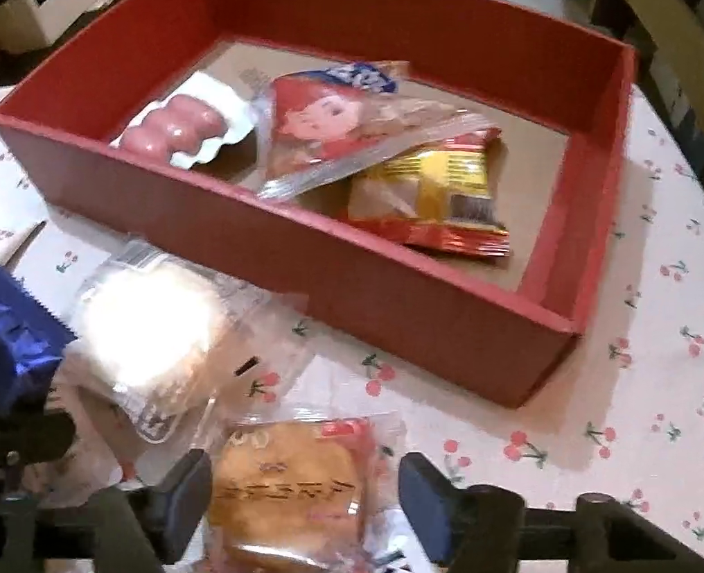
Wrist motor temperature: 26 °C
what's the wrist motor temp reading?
The wrist motor temperature reads 26 °C.
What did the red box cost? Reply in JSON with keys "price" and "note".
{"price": null, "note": "can't tell the price from a photo"}
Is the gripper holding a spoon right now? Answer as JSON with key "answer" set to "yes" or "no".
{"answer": "no"}
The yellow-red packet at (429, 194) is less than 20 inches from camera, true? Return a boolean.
True
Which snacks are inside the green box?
The box is red, not green, and it holds a pink item in a white tray, a clear packet with a cartoon face and a yellow and red packet.
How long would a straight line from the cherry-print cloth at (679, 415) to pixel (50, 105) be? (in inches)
It's about 13.9 inches.
